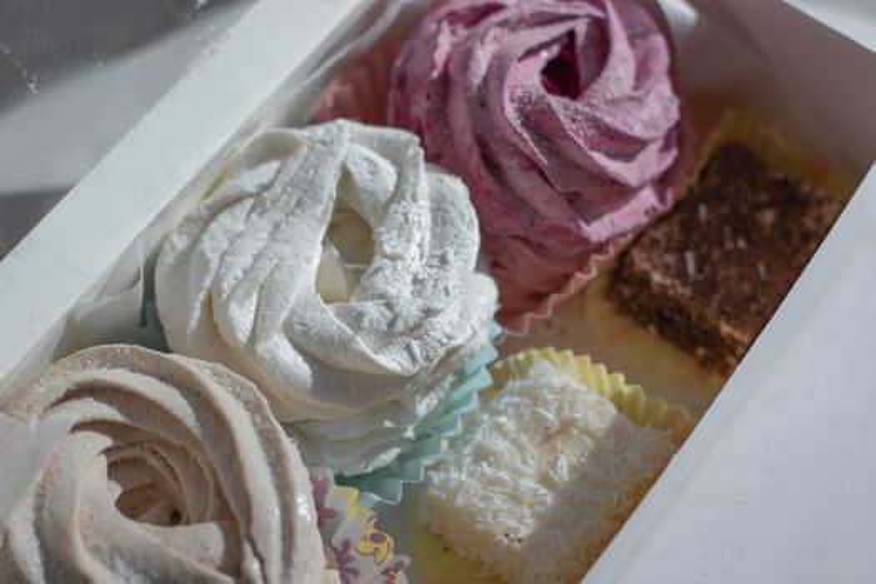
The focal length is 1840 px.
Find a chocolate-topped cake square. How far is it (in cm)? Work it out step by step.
Location: (723, 257)
Edge pixels: (654, 331), (793, 182)
Size in pixels = sqrt((793 - 654)^2 + (331 - 182)^2) = 204 px
Physical size ≈ 4.3 cm
Distance = focal length * physical size / size in pixels = 1840 * 4.3 / 204 = 38.8 cm
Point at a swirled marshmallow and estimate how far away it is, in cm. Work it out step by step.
Location: (332, 284)
Edge pixels: (252, 144), (412, 434)
Size in pixels = sqrt((412 - 252)^2 + (434 - 144)^2) = 331 px
Physical size ≈ 5.9 cm
Distance = focal length * physical size / size in pixels = 1840 * 5.9 / 331 = 32.8 cm
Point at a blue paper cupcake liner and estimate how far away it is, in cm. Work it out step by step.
Location: (424, 431)
Edge pixels: (127, 341), (461, 431)
Size in pixels = sqrt((461 - 127)^2 + (431 - 341)^2) = 346 px
Physical size ≈ 6.5 cm
Distance = focal length * physical size / size in pixels = 1840 * 6.5 / 346 = 34.6 cm
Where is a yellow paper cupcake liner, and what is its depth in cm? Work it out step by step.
Location: (604, 387)
Edge pixels: (506, 357), (694, 422)
Size in pixels = sqrt((694 - 506)^2 + (422 - 357)^2) = 199 px
Physical size ≈ 3.9 cm
Distance = focal length * physical size / size in pixels = 1840 * 3.9 / 199 = 36.1 cm
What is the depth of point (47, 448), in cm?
29.4
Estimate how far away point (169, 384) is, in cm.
30.3
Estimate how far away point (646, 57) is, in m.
0.369
